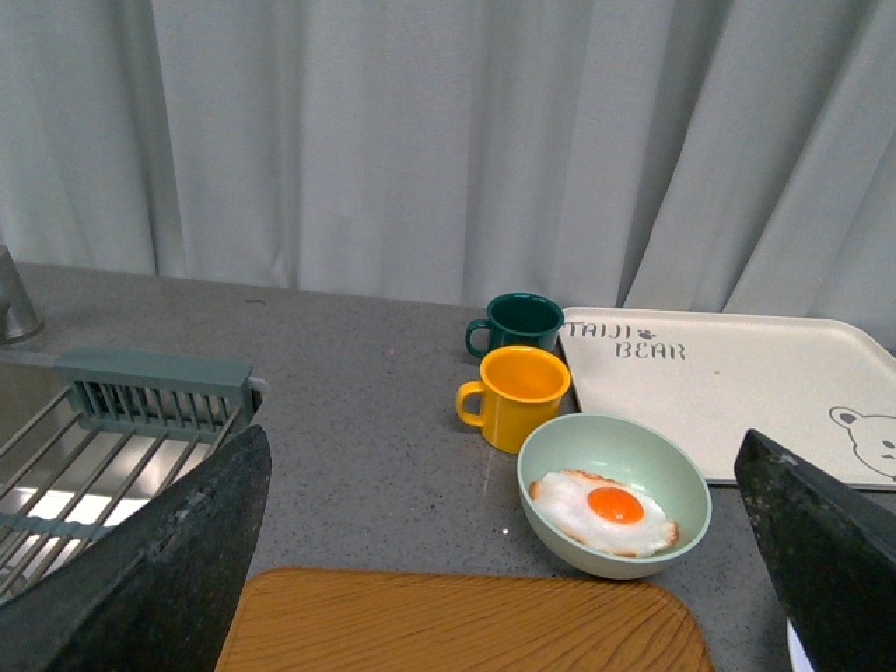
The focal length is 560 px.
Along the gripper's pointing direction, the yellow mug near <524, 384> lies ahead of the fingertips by 13.4 in.
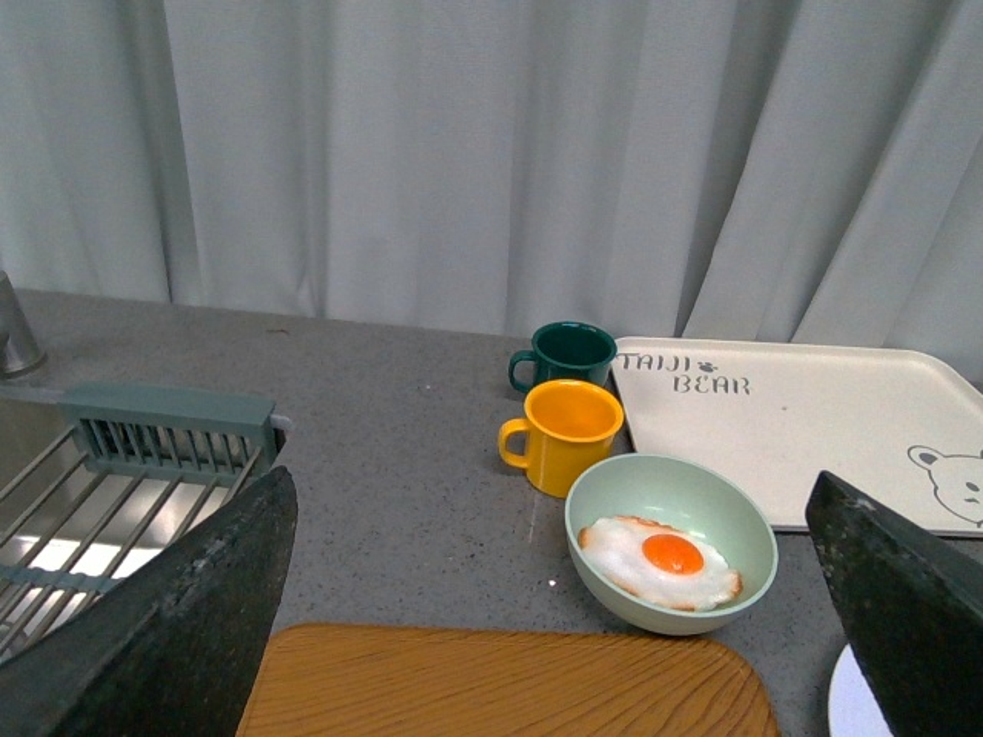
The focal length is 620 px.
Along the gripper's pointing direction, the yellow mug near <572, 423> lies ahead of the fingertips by 13.4 in.
